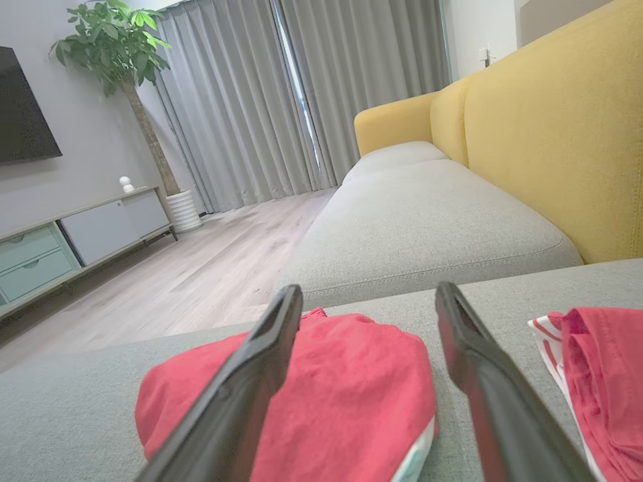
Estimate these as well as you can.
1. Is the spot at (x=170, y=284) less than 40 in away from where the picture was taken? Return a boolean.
False
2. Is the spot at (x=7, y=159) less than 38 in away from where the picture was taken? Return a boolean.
False
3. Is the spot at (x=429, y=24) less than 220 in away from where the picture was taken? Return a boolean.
True
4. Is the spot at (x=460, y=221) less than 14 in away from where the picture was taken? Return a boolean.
False
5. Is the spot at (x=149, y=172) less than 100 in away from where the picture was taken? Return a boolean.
False
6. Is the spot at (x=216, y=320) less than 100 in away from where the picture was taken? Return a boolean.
True
